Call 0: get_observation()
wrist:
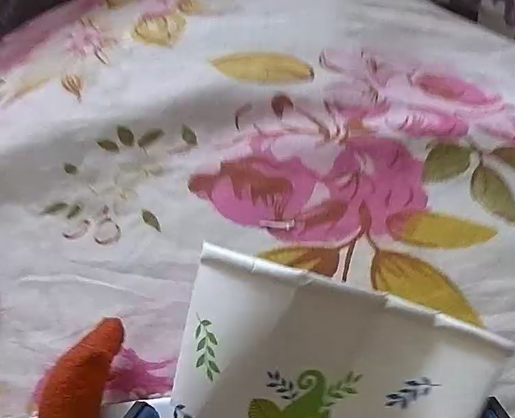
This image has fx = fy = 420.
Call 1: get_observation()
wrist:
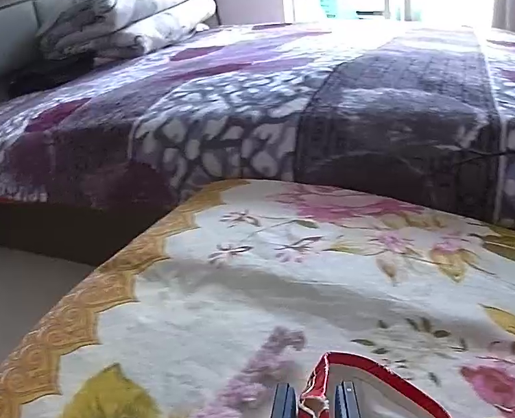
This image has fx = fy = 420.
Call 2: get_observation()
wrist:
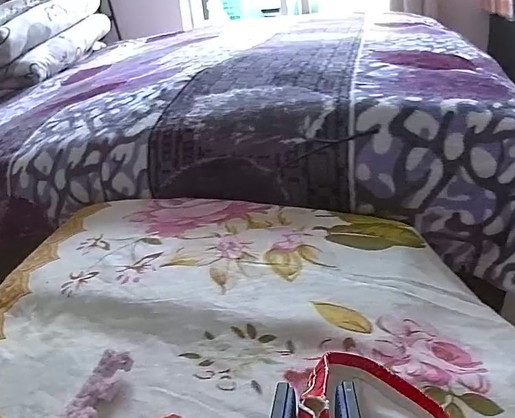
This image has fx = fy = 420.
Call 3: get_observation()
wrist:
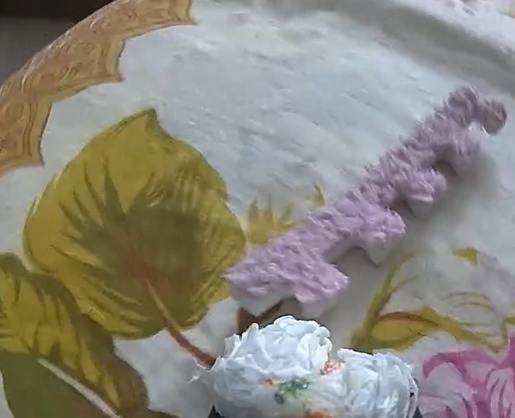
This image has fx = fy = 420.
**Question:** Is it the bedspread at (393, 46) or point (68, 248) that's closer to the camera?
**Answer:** point (68, 248)

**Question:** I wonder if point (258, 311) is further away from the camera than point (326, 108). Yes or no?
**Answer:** no

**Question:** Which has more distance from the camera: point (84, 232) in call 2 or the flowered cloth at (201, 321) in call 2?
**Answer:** point (84, 232) in call 2

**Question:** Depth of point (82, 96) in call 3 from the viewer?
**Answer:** 210 mm

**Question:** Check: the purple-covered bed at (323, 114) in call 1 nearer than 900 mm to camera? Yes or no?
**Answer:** yes

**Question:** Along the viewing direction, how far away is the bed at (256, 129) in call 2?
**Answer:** 515 mm

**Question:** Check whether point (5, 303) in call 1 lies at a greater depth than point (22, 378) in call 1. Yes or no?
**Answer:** yes

